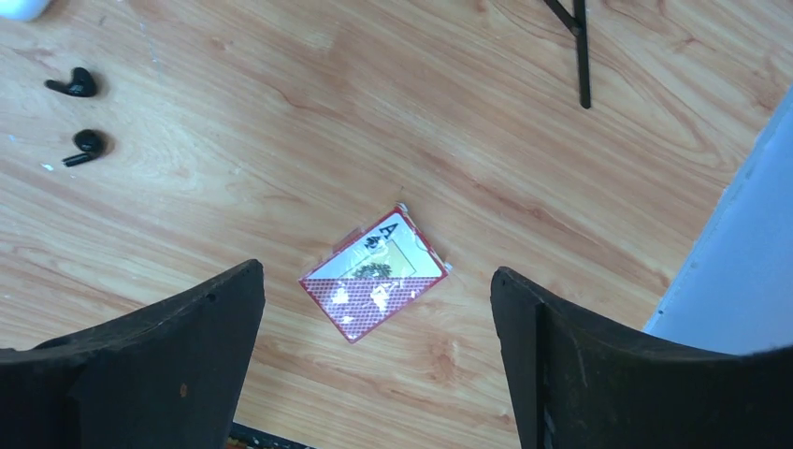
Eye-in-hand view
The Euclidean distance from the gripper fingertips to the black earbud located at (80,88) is 24 cm.
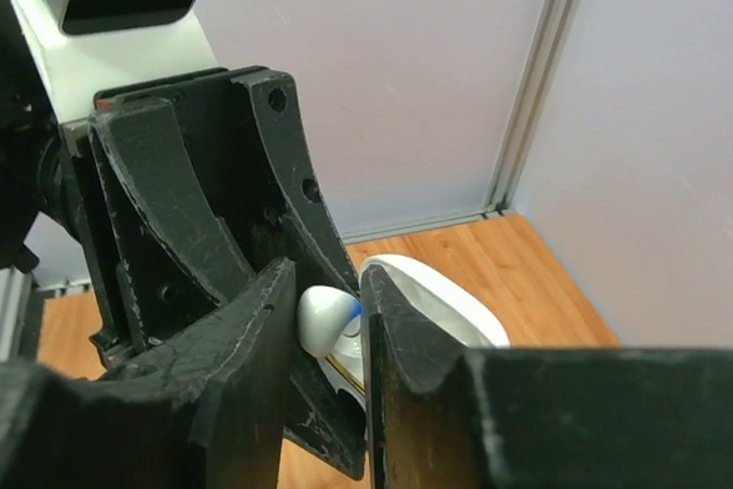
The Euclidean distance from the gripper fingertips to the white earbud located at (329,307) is 1 cm.
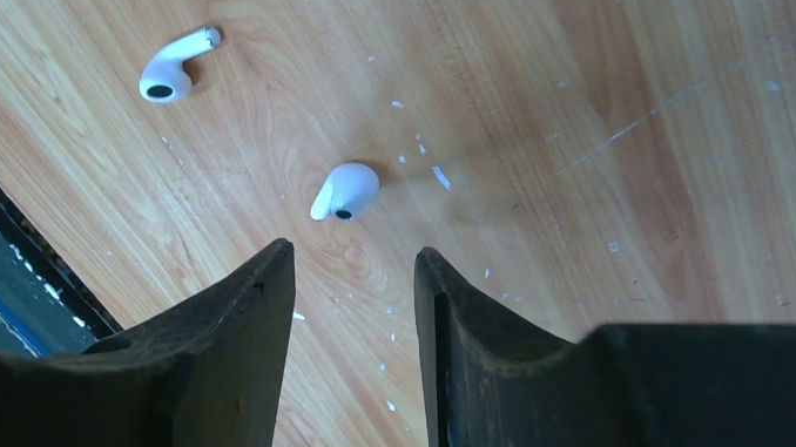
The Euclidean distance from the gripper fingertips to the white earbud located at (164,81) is 8 cm.
